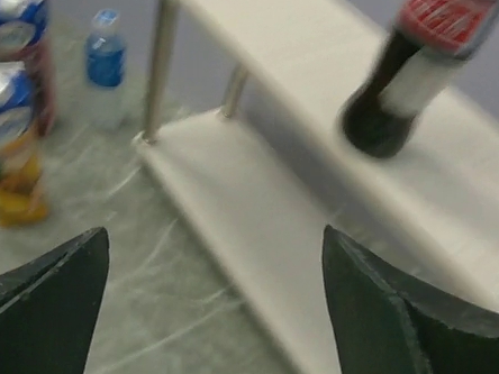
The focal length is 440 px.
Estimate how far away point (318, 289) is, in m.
0.606
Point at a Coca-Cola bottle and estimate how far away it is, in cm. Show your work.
Pixel: (451, 10)
Edge pixels: (405, 2), (478, 47)
Size in pixels = √((478 - 405)² + (47 - 2)²) = 86 px
True size ≈ 5.5 cm
Distance = focal length · true size / size in pixels = 440 · 5.5 / 86 = 28.1 cm
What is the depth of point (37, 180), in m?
0.599
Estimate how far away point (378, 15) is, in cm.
58.0
